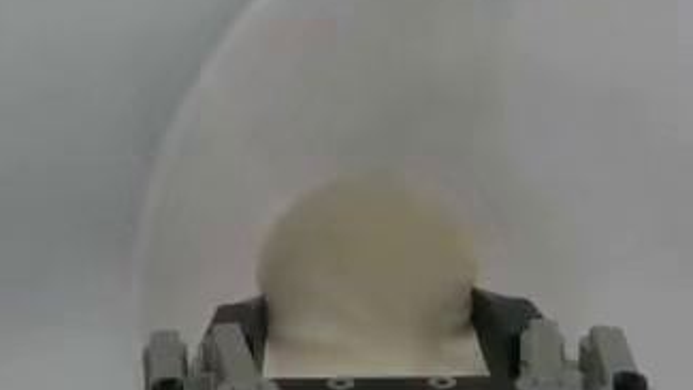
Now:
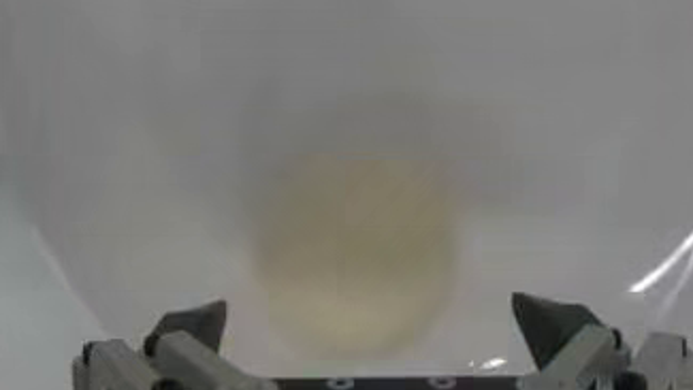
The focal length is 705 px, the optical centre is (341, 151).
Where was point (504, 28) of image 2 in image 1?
[634, 248]
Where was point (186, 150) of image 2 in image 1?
out of view
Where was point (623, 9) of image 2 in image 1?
out of view
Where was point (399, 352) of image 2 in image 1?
out of view
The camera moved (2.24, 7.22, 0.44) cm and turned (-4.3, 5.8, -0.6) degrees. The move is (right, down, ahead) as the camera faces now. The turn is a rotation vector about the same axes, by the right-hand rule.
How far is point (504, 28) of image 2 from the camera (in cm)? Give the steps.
Match in image 1: (634, 248)
Lens distortion: small
Without the rotation = (634, 248) rotated by (4.3, -5.8, 0.6) degrees = (551, 195)
Shift in y = 195 - 28 = 167 px
Pixels from centre = 195 - 151 = 44 px
Depth = (focal length * move down - pixels from centre * move ahead) / shift = (705 * 7.22 - 44 * 0.44) / 167 = (5090.1 - 19.36) / 167 = 5070.74 / 167 = 30.4 cm
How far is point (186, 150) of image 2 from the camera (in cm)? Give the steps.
Match in image 1: out of view, so can't triangulate
Estimated depth: about 27.1 cm
